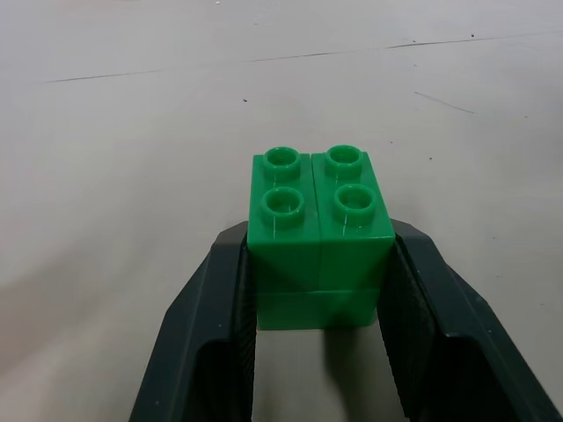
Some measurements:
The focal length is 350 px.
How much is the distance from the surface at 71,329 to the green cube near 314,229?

approximately 3.1 in

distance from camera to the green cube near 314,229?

approximately 3.0 in

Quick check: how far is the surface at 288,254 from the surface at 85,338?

approximately 2.6 in

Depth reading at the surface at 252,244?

approximately 3.0 in

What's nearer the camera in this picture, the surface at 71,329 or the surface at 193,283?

the surface at 193,283

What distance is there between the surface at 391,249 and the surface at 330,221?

approximately 0.6 in

